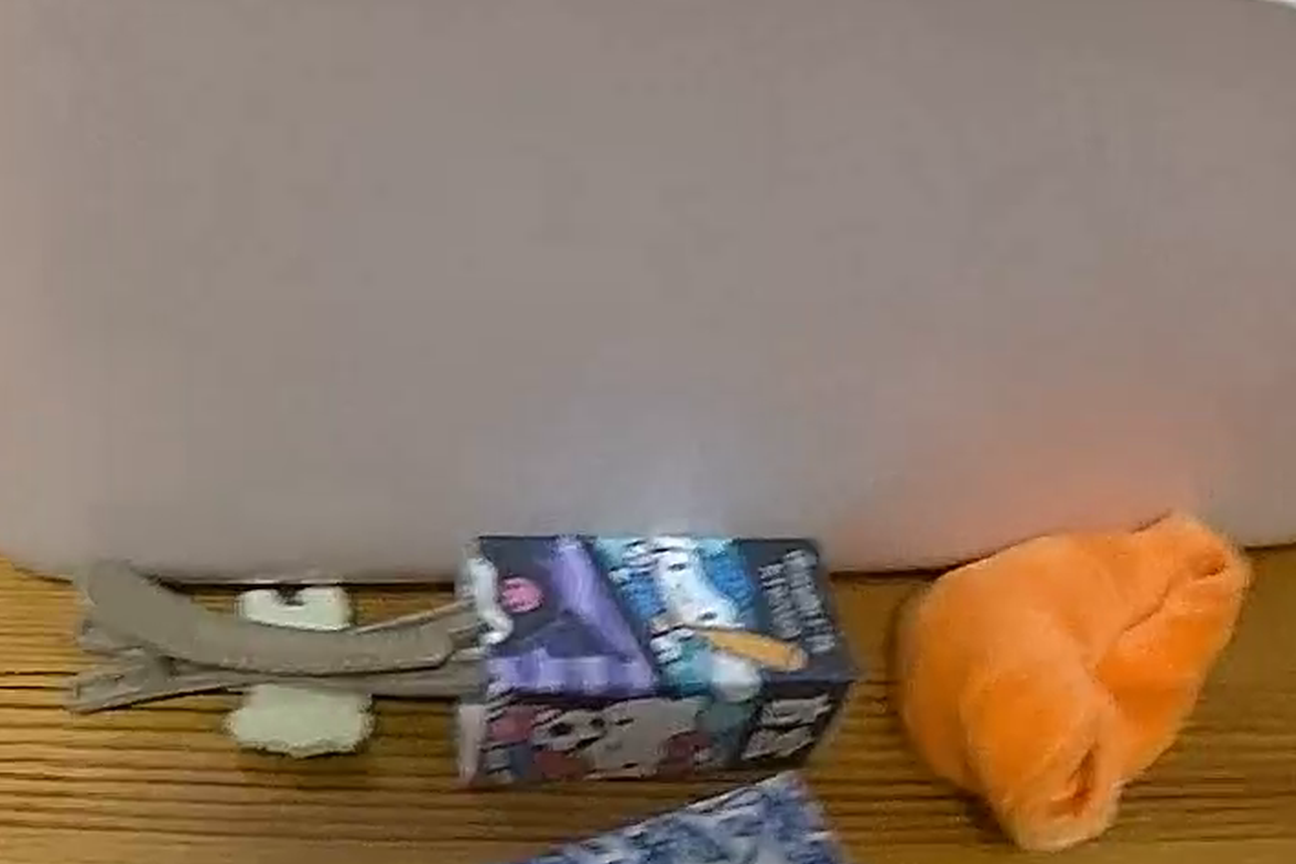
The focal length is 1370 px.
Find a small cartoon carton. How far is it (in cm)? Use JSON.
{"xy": [636, 656], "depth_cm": 17.1}
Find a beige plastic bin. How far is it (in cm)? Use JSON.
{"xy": [464, 28], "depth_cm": 11.0}
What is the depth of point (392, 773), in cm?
18.1
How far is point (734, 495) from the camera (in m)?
0.178
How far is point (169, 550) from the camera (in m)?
0.171
